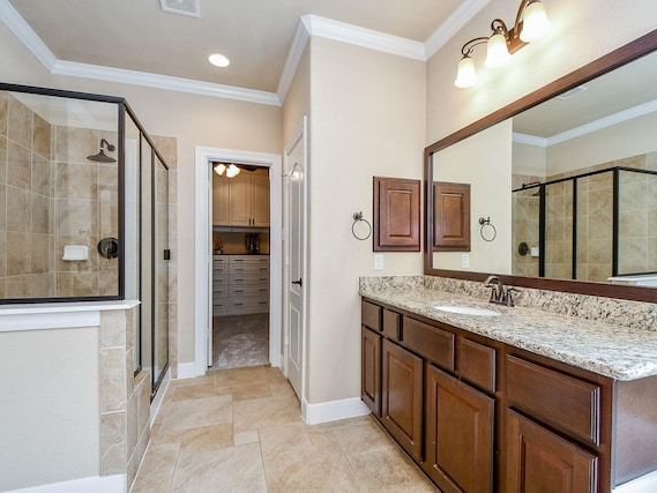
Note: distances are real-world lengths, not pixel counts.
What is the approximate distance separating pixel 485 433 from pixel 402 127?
2065 mm

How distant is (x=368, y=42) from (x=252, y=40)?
886 mm

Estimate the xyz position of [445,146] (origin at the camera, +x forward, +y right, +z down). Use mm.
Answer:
(2267, 850, -729)

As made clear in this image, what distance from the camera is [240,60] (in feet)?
8.85

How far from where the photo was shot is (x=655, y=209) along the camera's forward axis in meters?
1.17

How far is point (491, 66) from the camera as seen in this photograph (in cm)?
175

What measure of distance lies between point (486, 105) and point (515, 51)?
0.31 m

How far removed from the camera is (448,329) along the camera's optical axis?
1429mm

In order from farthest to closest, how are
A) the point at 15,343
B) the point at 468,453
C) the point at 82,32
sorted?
the point at 82,32 > the point at 15,343 > the point at 468,453

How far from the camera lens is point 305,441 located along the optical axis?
203 centimetres

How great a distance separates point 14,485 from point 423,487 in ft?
6.48

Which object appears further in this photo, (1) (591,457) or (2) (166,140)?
(2) (166,140)

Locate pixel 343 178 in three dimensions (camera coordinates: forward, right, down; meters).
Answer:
(2.29, 0.11, -0.49)

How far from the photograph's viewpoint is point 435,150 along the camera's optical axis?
236 cm

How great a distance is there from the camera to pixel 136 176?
2.19m

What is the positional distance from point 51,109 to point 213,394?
2476 mm

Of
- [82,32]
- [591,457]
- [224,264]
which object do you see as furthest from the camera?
[224,264]

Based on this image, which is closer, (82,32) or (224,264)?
(82,32)

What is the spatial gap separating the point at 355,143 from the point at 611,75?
1431 mm

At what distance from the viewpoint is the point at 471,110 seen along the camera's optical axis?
2.05 meters

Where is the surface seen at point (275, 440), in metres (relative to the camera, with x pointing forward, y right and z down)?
(2.05, -0.34, 1.25)

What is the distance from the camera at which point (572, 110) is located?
149cm
